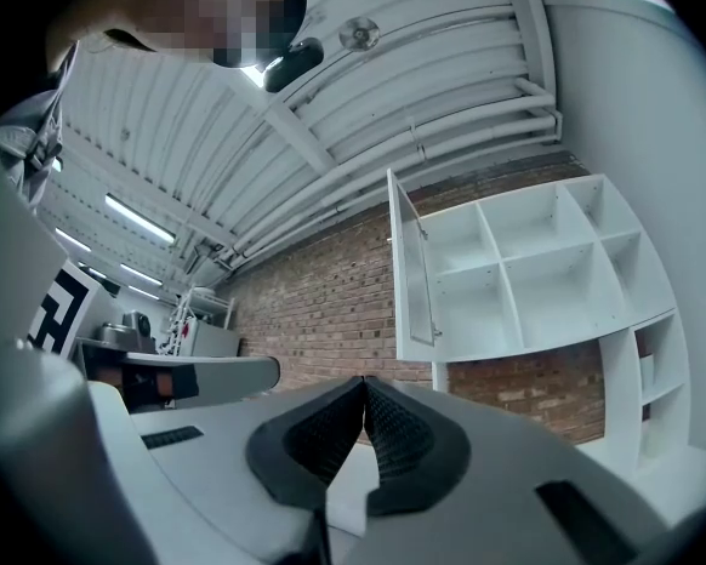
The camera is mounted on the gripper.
1. depth from camera for the cabinet door at (413, 273)
No need to be exact.
0.5 m
2. Distance of the spot at (242, 254) from the lens? No need to be exact.
2.3 m
3. How far away from the viewer does the spot at (416, 176) sit? No need to be exact.
1.2 m
4. Is it the spot at (240, 355) or the spot at (467, 363) that's closer to the camera?
the spot at (467, 363)
5. Determine whether the spot at (349, 164) is positioned at a distance of less than 2 m from the camera.
yes
6. So how far away from us is the spot at (342, 115) in this picture? No need to be exact.
1.2 m
7. Measure the straight-line distance from the cabinet door at (413, 273) to the spot at (467, 363). No need to be exact.
0.6 m
